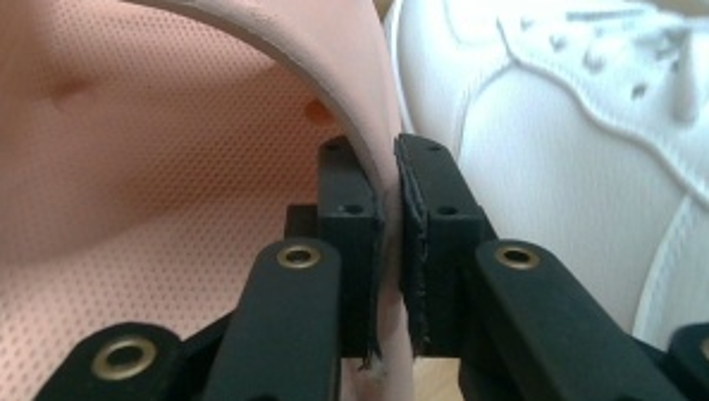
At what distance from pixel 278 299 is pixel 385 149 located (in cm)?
4.1

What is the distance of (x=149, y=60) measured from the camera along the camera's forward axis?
15.9 centimetres

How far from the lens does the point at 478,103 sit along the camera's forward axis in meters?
0.161

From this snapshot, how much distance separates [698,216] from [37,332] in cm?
14.7

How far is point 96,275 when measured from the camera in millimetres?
135

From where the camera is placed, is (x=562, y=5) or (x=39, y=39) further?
(x=562, y=5)

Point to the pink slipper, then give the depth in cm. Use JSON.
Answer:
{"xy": [77, 139], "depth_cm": 15.0}

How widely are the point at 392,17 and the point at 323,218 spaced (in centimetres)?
15.6

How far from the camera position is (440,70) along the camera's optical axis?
0.175 m

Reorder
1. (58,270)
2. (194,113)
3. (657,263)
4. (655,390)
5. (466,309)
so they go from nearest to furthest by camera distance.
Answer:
(655,390)
(466,309)
(657,263)
(58,270)
(194,113)

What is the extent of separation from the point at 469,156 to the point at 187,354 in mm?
114

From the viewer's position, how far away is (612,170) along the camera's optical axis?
0.123 metres

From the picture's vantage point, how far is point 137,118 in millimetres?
158

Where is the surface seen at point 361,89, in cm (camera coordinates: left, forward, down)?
(-0.1, 9.5, -2.0)

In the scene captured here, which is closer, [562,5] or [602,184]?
[602,184]

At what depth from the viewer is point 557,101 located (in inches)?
5.60

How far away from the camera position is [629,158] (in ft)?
0.393

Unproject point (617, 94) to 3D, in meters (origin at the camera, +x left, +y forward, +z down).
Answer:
(-0.066, 0.129, -0.027)
